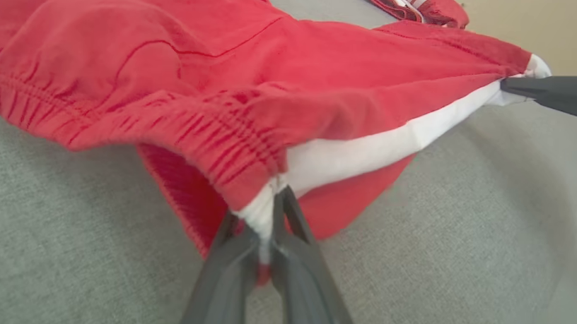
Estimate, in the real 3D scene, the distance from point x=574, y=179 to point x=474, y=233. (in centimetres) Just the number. 18.5
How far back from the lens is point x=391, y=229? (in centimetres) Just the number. 19.3
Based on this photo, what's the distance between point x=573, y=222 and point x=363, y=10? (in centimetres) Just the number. 30.4
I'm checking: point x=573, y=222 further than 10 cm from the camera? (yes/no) yes
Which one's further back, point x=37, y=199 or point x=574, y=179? point x=574, y=179
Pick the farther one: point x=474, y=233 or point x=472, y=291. point x=474, y=233
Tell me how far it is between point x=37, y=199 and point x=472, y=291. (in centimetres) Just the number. 21.6
